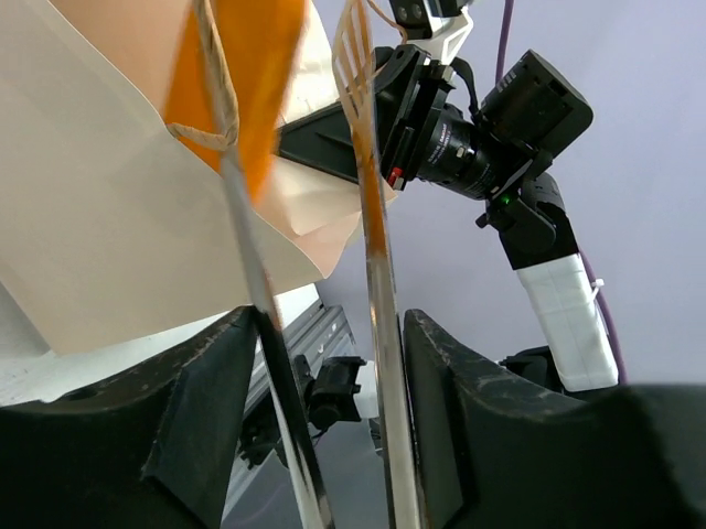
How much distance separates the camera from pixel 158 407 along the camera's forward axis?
0.238 feet

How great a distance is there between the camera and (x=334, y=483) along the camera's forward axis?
29.54 inches

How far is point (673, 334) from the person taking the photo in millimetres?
734

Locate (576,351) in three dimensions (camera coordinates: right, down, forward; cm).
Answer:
(23.8, 8.5, 44.1)

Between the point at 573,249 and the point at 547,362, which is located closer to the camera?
the point at 573,249

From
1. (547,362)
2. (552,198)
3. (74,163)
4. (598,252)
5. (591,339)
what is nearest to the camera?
(74,163)

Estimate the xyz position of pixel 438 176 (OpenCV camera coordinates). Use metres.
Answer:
(0.076, -0.074, 0.350)

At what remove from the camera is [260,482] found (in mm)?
599

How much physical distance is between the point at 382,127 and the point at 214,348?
0.24 m

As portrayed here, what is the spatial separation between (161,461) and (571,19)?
0.79 metres

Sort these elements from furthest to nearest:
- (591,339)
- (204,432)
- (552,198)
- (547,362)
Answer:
(547,362) > (591,339) > (552,198) > (204,432)

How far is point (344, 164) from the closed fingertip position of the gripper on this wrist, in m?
0.18

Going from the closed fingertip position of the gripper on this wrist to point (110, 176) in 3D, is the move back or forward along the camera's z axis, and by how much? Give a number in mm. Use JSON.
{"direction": "forward", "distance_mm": 90}

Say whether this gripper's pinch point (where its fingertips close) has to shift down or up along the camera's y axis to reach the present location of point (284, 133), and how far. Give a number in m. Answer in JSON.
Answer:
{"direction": "up", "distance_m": 0.107}

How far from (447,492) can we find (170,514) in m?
0.05

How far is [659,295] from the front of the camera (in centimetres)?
72.2

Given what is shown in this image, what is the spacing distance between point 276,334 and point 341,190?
0.18 m

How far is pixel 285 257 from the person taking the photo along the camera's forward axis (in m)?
0.24

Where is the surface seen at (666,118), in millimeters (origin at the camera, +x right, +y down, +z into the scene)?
(481, -225, 639)

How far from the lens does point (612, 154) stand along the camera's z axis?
67.6cm

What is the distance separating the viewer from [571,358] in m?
0.45

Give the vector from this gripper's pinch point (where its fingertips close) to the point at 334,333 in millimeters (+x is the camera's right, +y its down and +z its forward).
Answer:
(-15, 114, 730)

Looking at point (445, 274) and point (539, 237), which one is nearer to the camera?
point (539, 237)

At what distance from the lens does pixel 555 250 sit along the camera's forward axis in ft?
1.26

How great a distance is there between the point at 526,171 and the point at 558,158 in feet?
1.36

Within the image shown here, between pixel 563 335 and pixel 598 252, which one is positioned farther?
pixel 598 252

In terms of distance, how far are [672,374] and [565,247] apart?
0.58 meters
